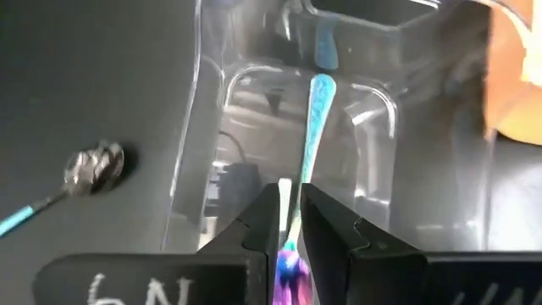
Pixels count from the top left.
**Which is closer to where the photo was taken from, the surface at (301, 58) or the surface at (477, 135)?**
the surface at (301, 58)

**What is the true 3D distance from the surface at (235, 80) to the surface at (477, 135) in millimeters? A rough figure will do.**
221 millimetres

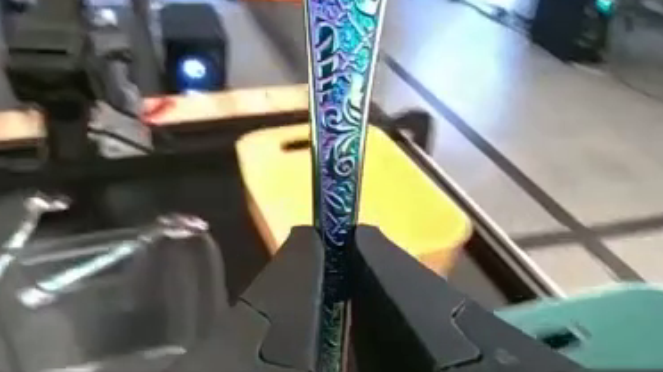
**Which is closer to where the photo was taken from, the surface at (512, 289) or the surface at (433, 27)?**
the surface at (512, 289)

**What is the true 3D distance from the surface at (433, 27) to the surface at (13, 194) in millimeters? A rough figure will do.**
3620 millimetres

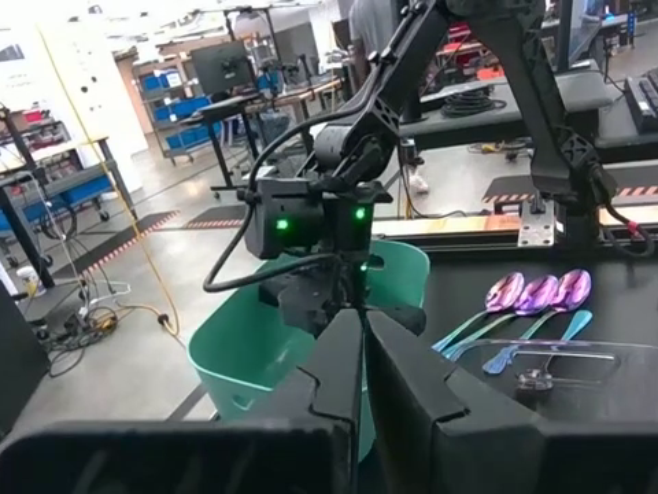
**Which is closer to where the photo was taken from, the surface at (114, 41) or the surface at (575, 207)?**
the surface at (575, 207)

**What is the true 3D distance from the surface at (603, 310) to the surface at (324, 48) in millimeters? A rough figure will do.**
5585 millimetres

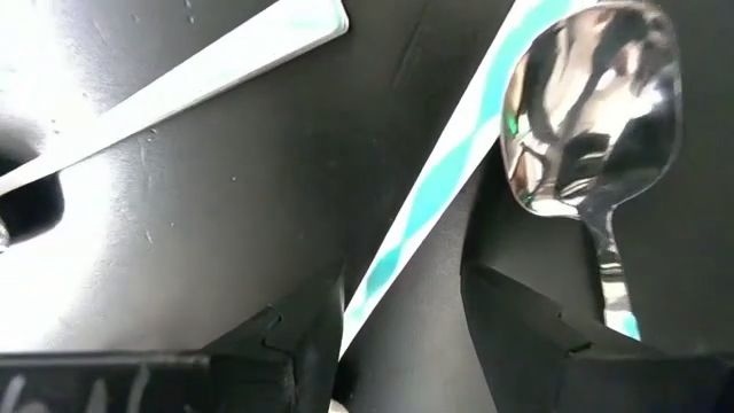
**Which is closer to where the photo was taken from, the surface at (664, 110) or the surface at (535, 277)?**
the surface at (664, 110)

**What is the true 3D distance from the surface at (293, 246) to the surface at (125, 108) in millimeters? A rough figure will do.**
59 millimetres

